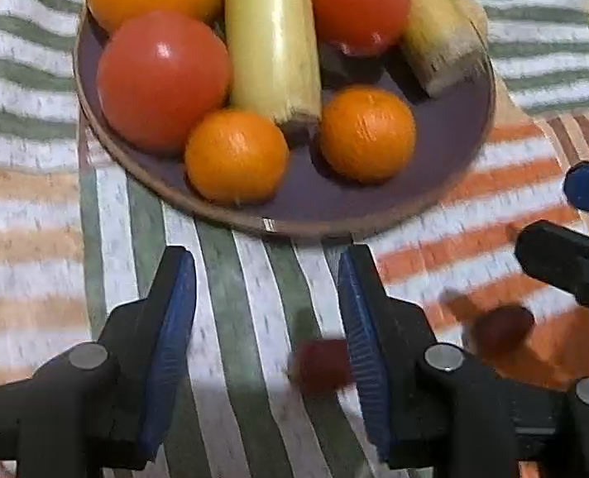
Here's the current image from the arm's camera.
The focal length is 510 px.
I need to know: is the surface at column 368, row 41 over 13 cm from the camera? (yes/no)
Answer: Yes.
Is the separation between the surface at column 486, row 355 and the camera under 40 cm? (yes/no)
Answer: Yes.
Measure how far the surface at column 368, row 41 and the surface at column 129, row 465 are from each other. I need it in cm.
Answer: Somewhere around 17 cm.
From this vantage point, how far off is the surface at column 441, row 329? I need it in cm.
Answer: The surface at column 441, row 329 sits about 19 cm away.
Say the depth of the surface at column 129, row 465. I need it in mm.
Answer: About 75 mm.
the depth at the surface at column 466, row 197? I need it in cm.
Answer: Close to 21 cm.
